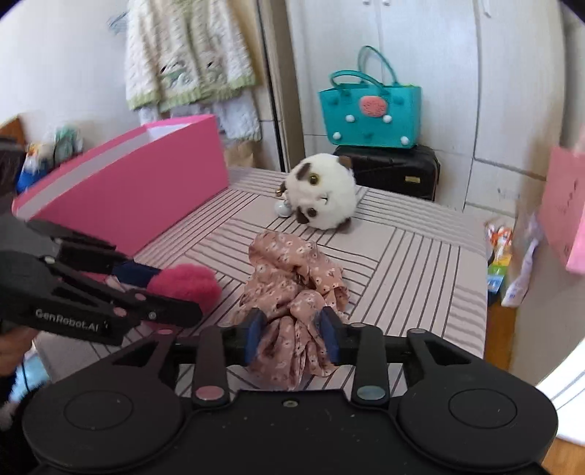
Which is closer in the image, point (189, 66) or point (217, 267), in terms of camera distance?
point (217, 267)

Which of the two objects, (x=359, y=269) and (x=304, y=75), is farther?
(x=304, y=75)

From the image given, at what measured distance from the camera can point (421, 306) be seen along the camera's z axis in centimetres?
19.2

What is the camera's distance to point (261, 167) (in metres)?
1.431

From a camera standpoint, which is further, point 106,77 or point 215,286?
point 106,77

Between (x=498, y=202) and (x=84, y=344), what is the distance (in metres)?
1.219

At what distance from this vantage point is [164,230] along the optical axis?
1.039 ft

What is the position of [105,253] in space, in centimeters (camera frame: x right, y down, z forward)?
(-13.9, 0.0, 17.3)

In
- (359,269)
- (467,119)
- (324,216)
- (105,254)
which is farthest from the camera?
(467,119)

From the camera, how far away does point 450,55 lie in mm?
605

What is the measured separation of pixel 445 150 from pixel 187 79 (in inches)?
40.80

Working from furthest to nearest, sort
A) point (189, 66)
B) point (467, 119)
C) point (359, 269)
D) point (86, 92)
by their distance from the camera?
point (86, 92)
point (189, 66)
point (467, 119)
point (359, 269)

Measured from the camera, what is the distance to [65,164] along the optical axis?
0.310 metres

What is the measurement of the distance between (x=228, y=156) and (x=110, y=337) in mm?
1219

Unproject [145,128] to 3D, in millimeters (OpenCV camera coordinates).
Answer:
(-269, -233, 419)

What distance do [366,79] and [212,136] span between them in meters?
0.529

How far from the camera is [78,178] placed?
339 mm

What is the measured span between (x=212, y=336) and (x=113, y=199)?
9.24 inches

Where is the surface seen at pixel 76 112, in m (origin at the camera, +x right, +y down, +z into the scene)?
(-1.171, -0.776, 1.002)

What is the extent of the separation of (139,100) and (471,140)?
4.036 ft

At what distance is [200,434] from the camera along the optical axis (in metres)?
0.043

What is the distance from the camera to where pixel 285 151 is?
1.323m

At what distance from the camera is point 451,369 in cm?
5.9
